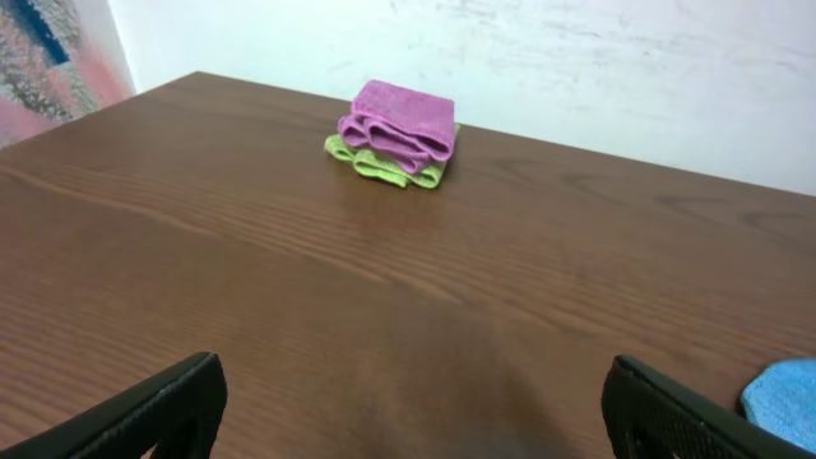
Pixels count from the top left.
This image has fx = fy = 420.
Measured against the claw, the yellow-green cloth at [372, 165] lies left.
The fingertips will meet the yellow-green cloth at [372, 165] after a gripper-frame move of 4.1 centimeters to the left, 6.0 centimeters down and 35.6 centimeters forward.
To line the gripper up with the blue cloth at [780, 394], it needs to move 25.8 centimeters to the right.
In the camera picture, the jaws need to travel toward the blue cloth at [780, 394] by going down.
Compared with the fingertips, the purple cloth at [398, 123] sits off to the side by 1.3 centimeters to the left.
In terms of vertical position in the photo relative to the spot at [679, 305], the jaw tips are further down.
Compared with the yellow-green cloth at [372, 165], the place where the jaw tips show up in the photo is lower.
